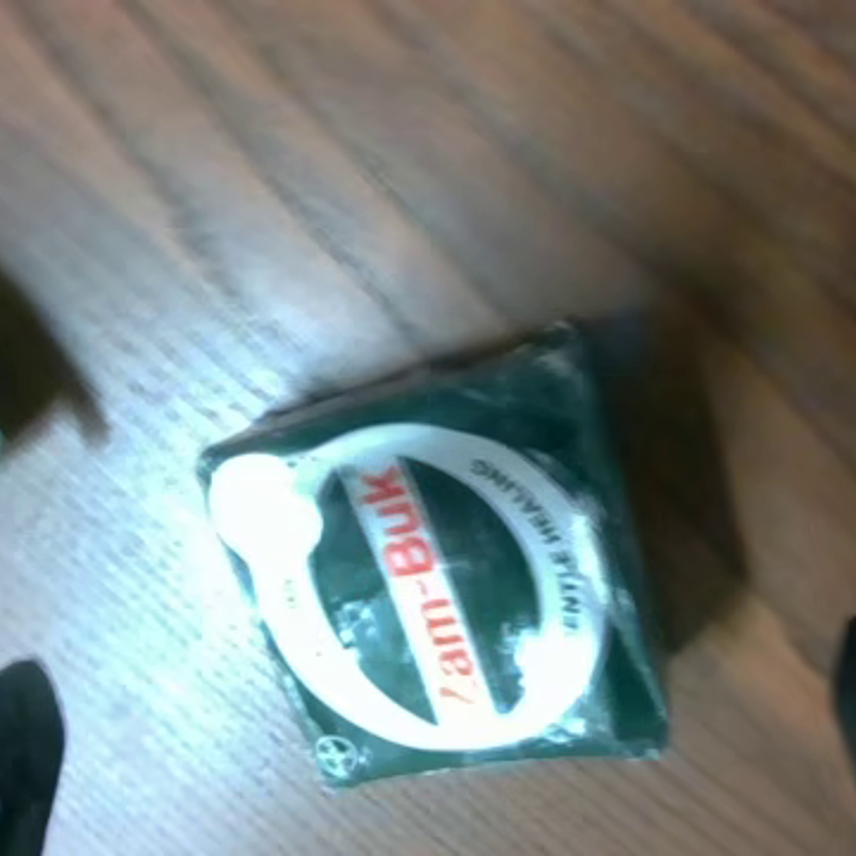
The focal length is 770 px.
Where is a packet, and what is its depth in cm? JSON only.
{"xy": [417, 510], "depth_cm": 11.5}
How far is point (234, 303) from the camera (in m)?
0.14
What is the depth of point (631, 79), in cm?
11.6
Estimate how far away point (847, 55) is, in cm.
10.8
